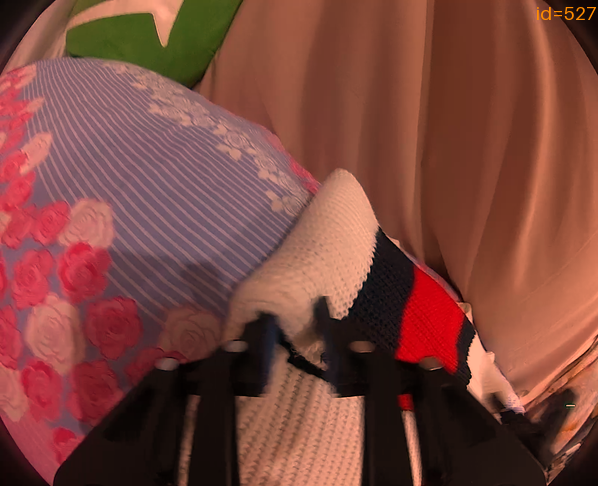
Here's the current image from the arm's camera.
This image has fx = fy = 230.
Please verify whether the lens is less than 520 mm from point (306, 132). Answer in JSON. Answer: {"result": true}
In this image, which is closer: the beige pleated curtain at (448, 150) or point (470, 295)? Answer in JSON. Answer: {"result": "beige pleated curtain at (448, 150)"}
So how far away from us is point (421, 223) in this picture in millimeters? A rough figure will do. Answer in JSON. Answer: {"result_mm": 328}
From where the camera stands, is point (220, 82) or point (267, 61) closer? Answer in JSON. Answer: {"result": "point (267, 61)"}
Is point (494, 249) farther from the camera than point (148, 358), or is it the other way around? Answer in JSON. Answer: {"result": "point (494, 249)"}
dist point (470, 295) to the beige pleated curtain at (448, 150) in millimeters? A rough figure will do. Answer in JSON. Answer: {"result_mm": 249}
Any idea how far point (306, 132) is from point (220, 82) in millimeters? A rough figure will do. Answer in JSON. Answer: {"result_mm": 178}
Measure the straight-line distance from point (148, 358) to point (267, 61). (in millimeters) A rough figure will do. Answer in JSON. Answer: {"result_mm": 374}
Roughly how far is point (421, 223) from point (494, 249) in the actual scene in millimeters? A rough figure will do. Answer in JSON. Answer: {"result_mm": 127}
